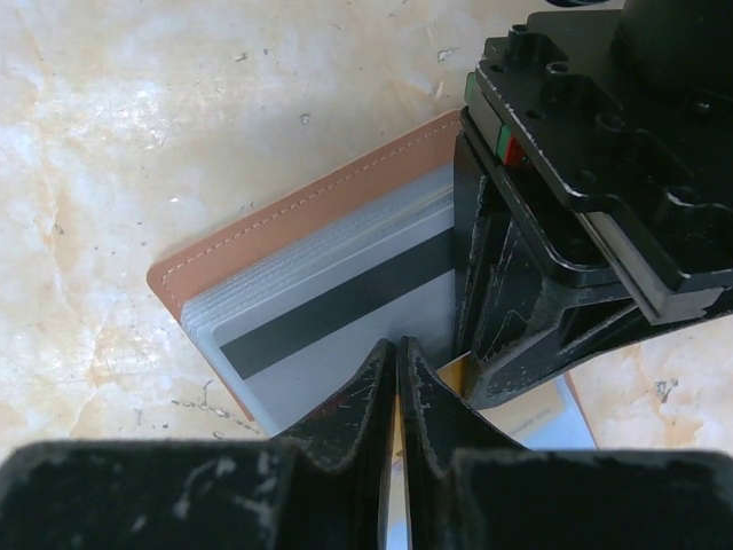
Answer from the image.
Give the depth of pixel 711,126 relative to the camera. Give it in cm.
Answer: Approximately 7.6 cm.
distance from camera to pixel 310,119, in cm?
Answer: Approximately 14.6 cm.
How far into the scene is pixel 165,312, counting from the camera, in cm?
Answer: Approximately 15.1 cm.
